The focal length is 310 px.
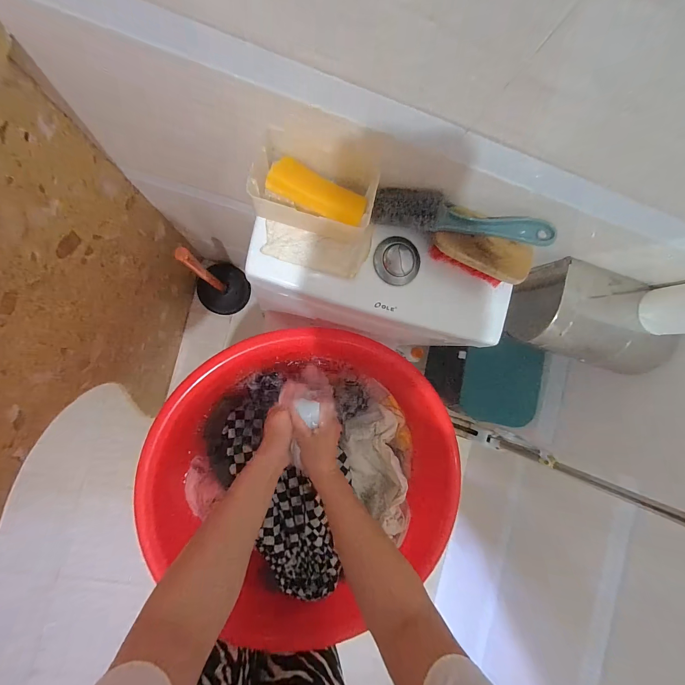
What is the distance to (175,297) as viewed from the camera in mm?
852

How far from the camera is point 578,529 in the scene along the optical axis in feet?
2.613

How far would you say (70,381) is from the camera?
50.9 centimetres

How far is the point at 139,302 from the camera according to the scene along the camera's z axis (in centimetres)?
66.4

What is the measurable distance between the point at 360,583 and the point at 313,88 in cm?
54.4

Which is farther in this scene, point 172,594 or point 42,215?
point 42,215

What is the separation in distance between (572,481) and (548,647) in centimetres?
44.6

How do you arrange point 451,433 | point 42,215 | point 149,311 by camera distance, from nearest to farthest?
1. point 42,215
2. point 451,433
3. point 149,311

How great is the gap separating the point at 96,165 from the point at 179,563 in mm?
535

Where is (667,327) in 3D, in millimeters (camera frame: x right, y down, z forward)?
(439, -21, 424)

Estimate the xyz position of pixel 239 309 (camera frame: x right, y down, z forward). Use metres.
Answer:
(-0.341, -0.110, 1.038)

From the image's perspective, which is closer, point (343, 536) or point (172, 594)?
point (172, 594)

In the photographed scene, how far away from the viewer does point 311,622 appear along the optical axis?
22.64 inches

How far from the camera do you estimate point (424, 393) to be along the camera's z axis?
1.870ft

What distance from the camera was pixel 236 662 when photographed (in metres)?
0.524

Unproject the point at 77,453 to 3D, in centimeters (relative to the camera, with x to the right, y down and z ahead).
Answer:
(-98.5, 41.1, 116.7)

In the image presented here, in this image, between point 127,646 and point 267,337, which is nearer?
point 127,646

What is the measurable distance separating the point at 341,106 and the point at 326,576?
727 mm

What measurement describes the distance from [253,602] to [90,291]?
600mm

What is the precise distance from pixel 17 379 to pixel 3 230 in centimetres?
18.9

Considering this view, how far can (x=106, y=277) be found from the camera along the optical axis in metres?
0.536

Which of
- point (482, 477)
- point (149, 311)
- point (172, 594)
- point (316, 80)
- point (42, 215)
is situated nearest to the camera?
point (316, 80)

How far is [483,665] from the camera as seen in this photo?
973mm
